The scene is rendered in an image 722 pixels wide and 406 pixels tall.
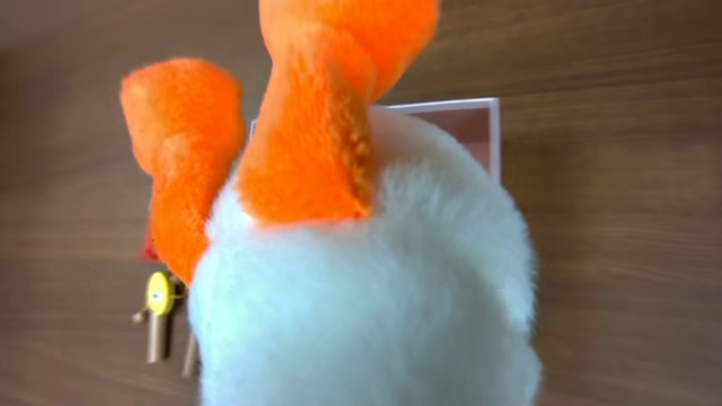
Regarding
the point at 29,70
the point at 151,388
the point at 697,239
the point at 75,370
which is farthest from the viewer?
the point at 29,70

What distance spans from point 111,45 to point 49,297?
381 millimetres

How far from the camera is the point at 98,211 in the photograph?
50.5cm

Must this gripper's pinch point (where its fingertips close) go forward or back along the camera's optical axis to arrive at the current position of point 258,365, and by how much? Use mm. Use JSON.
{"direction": "back", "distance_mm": 36}

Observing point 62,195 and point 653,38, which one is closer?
point 653,38

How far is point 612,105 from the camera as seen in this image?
11.31 inches

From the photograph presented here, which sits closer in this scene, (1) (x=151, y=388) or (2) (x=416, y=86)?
(2) (x=416, y=86)

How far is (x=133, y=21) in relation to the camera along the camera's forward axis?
53.5 cm

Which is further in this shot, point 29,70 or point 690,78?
point 29,70

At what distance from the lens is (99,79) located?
54.7 cm

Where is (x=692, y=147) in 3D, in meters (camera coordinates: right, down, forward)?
(0.244, -0.040, 0.264)

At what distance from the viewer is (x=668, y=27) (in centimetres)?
28.0

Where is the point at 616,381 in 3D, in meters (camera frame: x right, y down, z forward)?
(0.187, 0.130, 0.262)

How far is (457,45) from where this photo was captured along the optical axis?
34.2cm

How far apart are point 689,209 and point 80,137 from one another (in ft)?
2.366

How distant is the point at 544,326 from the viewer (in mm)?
283

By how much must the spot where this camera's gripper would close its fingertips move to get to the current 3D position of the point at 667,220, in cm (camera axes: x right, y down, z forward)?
(22.6, -2.1, 16.9)

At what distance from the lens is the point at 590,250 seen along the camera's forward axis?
0.279 m

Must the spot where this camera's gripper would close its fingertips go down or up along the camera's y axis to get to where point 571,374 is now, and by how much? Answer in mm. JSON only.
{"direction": "down", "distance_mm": 96}

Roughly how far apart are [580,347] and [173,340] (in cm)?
41.3

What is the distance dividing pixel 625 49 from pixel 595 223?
14.3 centimetres

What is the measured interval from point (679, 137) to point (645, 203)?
55mm

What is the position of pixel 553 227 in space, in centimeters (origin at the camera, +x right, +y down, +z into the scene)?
(15.6, 2.1, 29.1)

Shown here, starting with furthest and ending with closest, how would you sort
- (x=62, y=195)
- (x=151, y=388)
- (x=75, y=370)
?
(x=62, y=195) > (x=75, y=370) > (x=151, y=388)

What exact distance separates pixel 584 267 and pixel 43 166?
2.425 feet

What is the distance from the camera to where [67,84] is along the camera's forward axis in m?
0.579

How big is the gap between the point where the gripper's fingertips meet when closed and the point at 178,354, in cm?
40.5
